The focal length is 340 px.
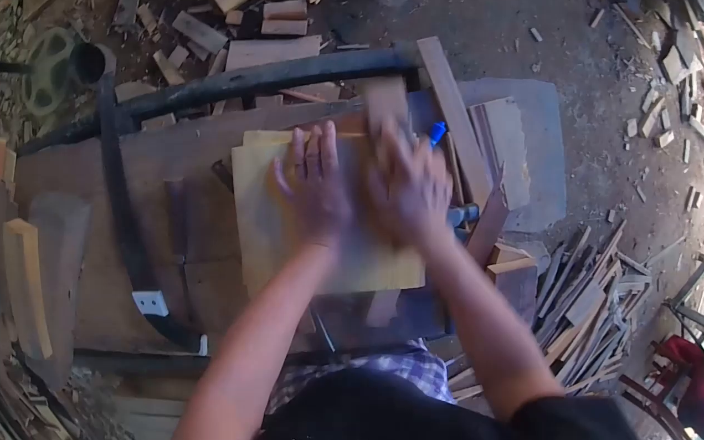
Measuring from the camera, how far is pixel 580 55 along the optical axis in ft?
3.834

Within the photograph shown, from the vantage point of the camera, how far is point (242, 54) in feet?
3.255

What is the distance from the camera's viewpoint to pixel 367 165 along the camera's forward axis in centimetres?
42.0

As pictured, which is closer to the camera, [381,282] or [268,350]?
[268,350]

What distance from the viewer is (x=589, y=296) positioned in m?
1.355

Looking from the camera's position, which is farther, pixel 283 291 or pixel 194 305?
pixel 194 305

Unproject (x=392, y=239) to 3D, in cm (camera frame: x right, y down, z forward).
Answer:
(5.1, 2.5, 42.8)

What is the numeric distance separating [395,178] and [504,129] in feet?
0.802

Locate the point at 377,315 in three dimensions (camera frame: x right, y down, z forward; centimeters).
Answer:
(4.1, 15.7, 54.6)

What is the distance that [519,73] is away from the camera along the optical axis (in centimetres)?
116.1

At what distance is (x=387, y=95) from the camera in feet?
1.326

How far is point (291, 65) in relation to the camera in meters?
0.473

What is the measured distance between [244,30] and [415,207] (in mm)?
971

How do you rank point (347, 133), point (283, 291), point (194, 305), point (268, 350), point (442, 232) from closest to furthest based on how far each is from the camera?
1. point (268, 350)
2. point (283, 291)
3. point (442, 232)
4. point (347, 133)
5. point (194, 305)

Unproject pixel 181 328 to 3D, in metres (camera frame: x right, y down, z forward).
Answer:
(-0.302, 0.192, 0.527)

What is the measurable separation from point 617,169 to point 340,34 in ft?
4.754

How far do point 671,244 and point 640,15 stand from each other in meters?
1.450

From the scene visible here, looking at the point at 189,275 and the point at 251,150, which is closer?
the point at 251,150

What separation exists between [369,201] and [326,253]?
3.27 inches

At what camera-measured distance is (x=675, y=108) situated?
125.4 centimetres

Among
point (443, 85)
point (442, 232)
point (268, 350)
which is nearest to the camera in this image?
point (268, 350)

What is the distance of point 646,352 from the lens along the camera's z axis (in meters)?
1.656

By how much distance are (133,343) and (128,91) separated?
2.827 feet
